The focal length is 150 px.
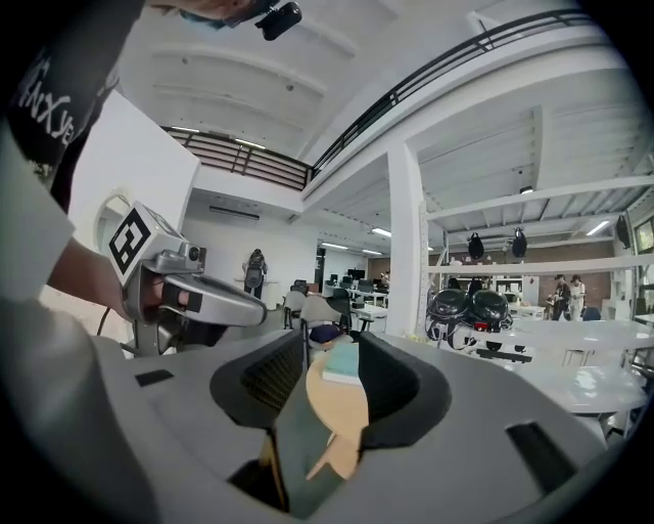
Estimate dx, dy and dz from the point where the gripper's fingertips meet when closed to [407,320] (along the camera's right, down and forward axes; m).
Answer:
(0.611, 0.414, 0.960)

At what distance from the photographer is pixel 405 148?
1192mm

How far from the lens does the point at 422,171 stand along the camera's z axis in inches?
73.22

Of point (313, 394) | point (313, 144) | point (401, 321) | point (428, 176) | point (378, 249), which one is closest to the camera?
point (313, 394)

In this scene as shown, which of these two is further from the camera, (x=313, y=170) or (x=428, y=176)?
(x=313, y=170)

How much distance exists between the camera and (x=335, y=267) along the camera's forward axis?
533.9 centimetres

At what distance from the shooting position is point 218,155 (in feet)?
8.044

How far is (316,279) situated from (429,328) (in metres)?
4.200

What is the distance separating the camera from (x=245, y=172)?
2762 mm

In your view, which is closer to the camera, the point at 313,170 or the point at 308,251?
the point at 313,170

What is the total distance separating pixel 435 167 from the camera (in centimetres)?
170.3

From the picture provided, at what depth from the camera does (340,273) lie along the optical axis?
5.426m

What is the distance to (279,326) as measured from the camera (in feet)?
9.316

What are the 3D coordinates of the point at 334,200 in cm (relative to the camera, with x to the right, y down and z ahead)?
(11.0, -108.3, 268.0)

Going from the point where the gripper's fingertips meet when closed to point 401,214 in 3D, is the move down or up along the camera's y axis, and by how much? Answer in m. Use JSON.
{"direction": "up", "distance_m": 0.440}

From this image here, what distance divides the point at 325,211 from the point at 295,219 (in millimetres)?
860

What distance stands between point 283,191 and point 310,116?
3.244 m

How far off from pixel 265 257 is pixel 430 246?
17.756 feet

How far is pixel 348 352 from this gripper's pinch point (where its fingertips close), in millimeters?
559

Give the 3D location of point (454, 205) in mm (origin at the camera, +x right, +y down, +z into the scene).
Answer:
(2551, -1114, 2531)

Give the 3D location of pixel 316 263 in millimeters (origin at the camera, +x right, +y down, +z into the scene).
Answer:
(-404, 114, 5042)

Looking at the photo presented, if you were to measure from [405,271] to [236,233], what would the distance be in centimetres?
393.2

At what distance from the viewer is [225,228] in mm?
3449

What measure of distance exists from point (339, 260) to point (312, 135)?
4.075 meters

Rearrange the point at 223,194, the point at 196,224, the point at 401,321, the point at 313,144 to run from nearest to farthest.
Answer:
1. the point at 401,321
2. the point at 223,194
3. the point at 196,224
4. the point at 313,144

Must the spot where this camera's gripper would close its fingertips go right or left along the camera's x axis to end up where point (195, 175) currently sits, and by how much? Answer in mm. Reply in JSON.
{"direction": "left", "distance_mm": 1330}
